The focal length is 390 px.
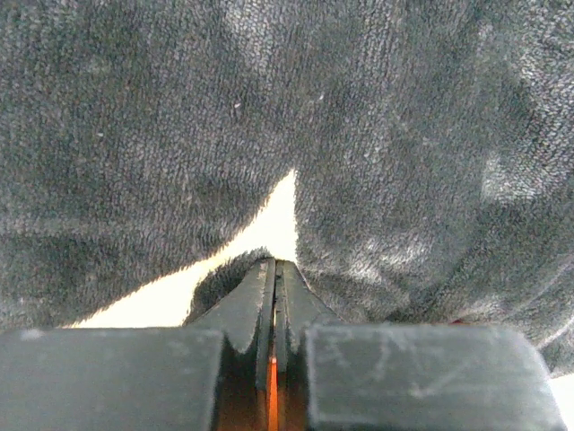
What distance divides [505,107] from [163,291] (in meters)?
0.123

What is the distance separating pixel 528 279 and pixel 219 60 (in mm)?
135

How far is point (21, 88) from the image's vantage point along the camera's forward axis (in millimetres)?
90

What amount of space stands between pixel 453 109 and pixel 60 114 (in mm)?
109

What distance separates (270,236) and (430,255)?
5.9 centimetres

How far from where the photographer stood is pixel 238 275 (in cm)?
12.5

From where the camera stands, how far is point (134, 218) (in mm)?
109

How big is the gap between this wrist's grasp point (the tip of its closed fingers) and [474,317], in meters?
0.086

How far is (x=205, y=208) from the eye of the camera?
11.1 centimetres

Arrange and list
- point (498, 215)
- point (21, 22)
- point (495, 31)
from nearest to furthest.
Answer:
point (21, 22) < point (495, 31) < point (498, 215)

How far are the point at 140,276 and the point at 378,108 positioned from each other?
87 millimetres

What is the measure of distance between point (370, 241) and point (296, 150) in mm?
42

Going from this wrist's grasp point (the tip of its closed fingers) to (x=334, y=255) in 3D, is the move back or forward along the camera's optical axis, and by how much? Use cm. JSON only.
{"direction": "back", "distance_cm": 2.0}

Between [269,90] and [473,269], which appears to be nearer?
[269,90]

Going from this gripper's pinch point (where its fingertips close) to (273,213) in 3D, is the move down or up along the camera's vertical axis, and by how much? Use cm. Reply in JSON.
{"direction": "up", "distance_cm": 1.9}

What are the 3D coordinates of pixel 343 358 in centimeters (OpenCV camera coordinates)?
(0.5, 1.2, 3.2)

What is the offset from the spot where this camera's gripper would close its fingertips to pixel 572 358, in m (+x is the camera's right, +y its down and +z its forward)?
(0.155, 0.056, 0.053)

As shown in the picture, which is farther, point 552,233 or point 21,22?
point 552,233

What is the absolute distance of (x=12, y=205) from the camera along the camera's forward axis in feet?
0.329

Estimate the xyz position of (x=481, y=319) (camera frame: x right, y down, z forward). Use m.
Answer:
(0.080, 0.043, 0.161)

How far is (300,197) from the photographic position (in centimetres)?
11.6

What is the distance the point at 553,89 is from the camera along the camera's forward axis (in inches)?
4.62

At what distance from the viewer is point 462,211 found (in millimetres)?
133

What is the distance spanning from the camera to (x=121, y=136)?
0.100 meters

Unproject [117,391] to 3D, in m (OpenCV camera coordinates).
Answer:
(-0.013, 0.014, 0.030)

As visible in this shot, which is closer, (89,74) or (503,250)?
(89,74)

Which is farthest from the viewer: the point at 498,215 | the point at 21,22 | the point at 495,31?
the point at 498,215
